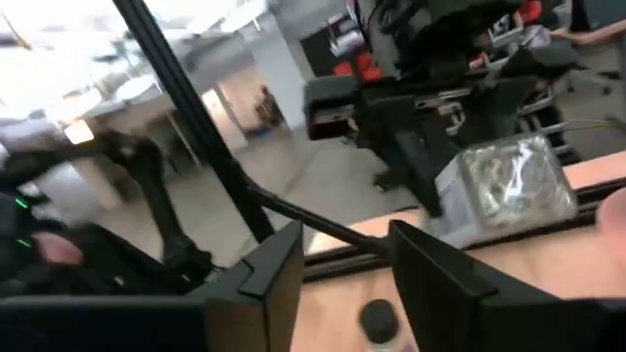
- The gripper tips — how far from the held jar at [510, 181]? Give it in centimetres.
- 8.8 cm
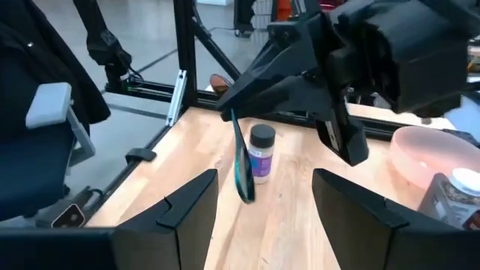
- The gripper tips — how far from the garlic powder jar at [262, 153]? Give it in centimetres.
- 31.9 cm
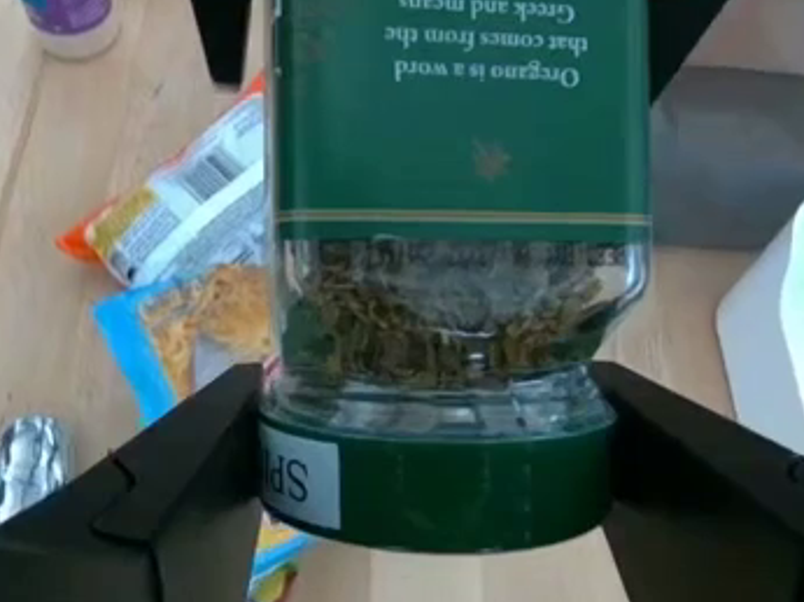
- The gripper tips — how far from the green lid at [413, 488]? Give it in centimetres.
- 3.4 cm
